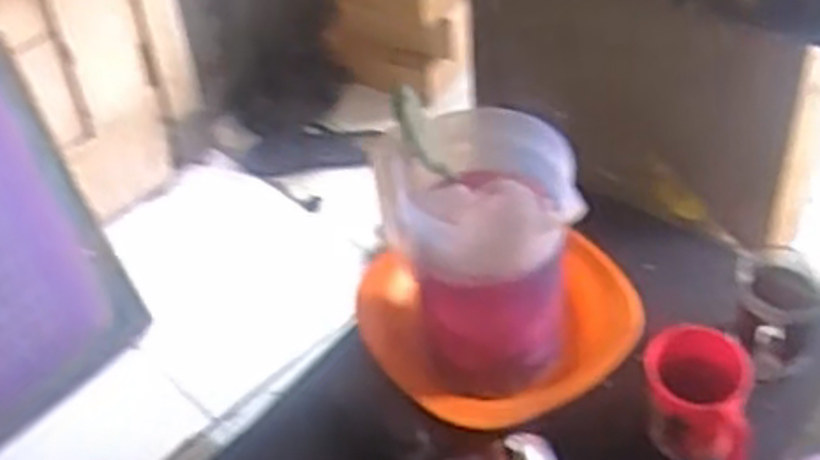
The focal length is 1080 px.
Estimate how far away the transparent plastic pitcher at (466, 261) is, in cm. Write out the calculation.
Endpoints: (480, 107), (480, 396)
Real size ≈ 23.1 cm
Size in pixels = 396 − 107 = 289 px
Depth = focal length × real size ÷ size in pixels = 1080 × 23.1 ÷ 289 = 86.3 cm
